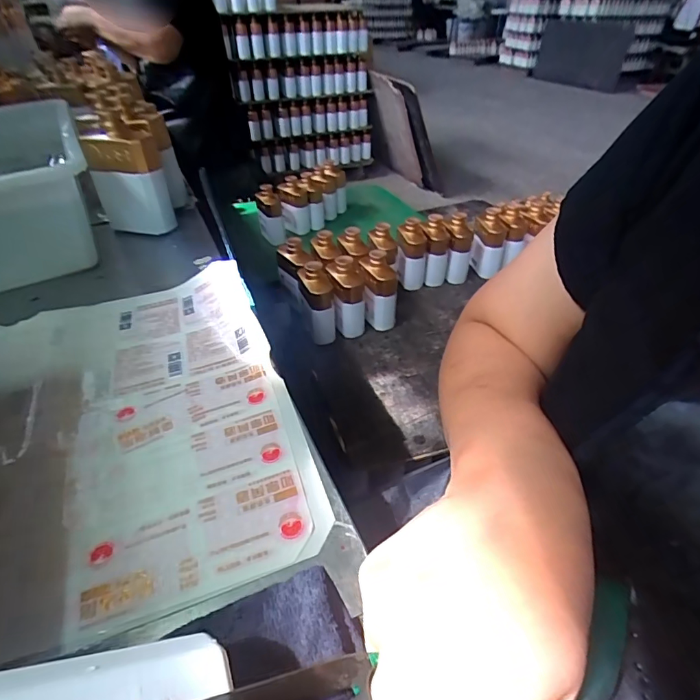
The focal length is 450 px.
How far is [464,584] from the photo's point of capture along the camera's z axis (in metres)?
0.141

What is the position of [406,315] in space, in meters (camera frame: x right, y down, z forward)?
(0.137, -0.084, 1.076)

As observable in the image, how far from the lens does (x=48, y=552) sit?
313 millimetres

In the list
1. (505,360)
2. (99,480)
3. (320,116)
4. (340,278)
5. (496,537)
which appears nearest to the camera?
(496,537)

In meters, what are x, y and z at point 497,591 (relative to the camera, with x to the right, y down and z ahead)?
(0.045, 0.074, 0.137)

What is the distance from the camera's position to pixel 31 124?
899 mm

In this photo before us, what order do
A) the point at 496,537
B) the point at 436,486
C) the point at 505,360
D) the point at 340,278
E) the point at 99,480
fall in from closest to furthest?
1. the point at 496,537
2. the point at 505,360
3. the point at 99,480
4. the point at 436,486
5. the point at 340,278

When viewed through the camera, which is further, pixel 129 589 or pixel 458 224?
pixel 458 224

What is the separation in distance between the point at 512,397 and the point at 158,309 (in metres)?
0.452

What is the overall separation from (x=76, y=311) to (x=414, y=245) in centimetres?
76.9

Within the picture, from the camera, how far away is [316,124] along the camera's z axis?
2591 millimetres

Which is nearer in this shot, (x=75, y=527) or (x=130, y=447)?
(x=75, y=527)

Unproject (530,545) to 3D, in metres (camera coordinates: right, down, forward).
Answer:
(0.060, 0.066, 0.149)

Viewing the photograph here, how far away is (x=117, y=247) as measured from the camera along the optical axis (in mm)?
694

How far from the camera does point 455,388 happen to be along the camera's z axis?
0.900 feet

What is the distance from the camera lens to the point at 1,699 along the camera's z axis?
109 mm

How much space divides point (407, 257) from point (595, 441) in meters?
0.946

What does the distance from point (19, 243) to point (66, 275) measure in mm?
71

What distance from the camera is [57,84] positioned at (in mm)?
1027

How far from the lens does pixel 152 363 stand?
1.534 ft

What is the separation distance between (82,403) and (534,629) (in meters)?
0.425

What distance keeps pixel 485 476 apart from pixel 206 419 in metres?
0.288

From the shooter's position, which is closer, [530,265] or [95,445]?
[530,265]
